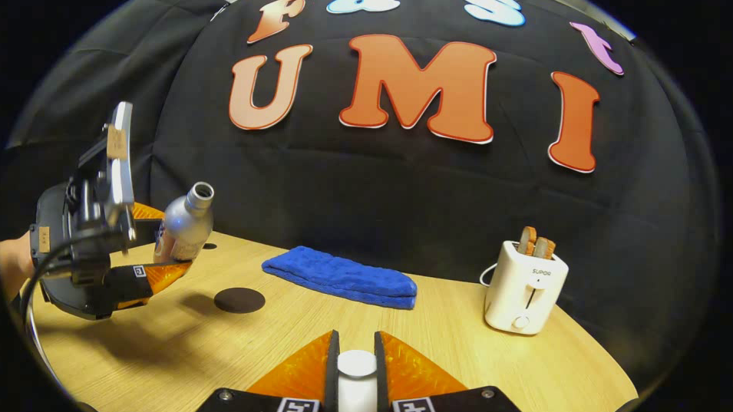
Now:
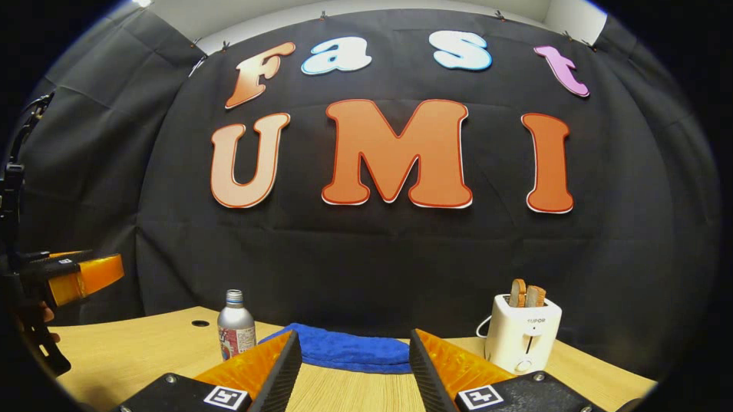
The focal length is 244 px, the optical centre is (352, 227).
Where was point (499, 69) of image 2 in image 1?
[532, 29]
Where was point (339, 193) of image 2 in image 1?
[357, 116]
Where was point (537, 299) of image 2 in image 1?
[545, 252]
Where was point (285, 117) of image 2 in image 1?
[308, 47]
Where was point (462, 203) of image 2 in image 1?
[482, 139]
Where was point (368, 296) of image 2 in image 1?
[377, 224]
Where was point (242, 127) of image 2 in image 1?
[264, 58]
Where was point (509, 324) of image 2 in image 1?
[514, 270]
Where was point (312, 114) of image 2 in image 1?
[335, 46]
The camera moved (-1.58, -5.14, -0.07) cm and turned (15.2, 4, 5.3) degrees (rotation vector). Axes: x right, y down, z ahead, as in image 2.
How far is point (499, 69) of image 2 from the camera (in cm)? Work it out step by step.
In image 1: (532, 29)
Lens distortion: too large to triangulate
Depth by eye ~ 48.1 cm
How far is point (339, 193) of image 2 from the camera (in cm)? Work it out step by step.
In image 1: (357, 116)
Lens distortion: too large to triangulate
Depth by eye ~ 60.6 cm
